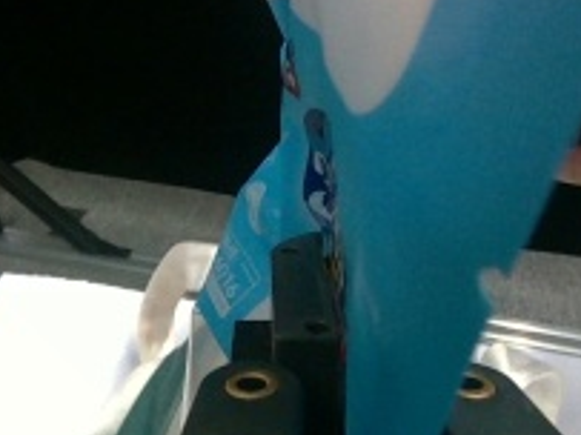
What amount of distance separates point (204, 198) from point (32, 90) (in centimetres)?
45.8

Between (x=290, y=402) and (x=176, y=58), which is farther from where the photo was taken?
(x=176, y=58)

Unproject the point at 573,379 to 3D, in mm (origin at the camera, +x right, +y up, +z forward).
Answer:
(174, -99, 380)

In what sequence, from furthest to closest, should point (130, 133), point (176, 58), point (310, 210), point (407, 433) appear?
point (130, 133) > point (176, 58) > point (310, 210) > point (407, 433)

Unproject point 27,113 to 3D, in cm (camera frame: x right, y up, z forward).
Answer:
(-57.0, 22.5, 133.9)

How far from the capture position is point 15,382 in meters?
0.374

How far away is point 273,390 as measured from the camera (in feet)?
0.242

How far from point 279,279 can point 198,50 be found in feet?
3.626

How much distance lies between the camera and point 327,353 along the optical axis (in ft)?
0.269

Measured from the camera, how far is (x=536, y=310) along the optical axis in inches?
49.82

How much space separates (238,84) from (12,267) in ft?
2.164

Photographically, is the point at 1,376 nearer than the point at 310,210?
No

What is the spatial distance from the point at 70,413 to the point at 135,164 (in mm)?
1050

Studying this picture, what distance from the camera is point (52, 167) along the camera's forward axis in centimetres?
154.0

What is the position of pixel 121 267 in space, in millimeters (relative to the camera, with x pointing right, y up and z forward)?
(-375, -112, 1360)

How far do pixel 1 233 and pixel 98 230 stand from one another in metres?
0.244

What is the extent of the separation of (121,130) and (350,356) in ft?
4.266

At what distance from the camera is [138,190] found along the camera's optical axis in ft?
5.081

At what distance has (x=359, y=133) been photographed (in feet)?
0.243

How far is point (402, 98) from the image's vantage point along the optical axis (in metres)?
0.063

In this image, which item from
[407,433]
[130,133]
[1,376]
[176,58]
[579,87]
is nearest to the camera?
[579,87]

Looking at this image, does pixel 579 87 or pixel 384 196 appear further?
pixel 384 196

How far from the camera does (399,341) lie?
2.55 inches
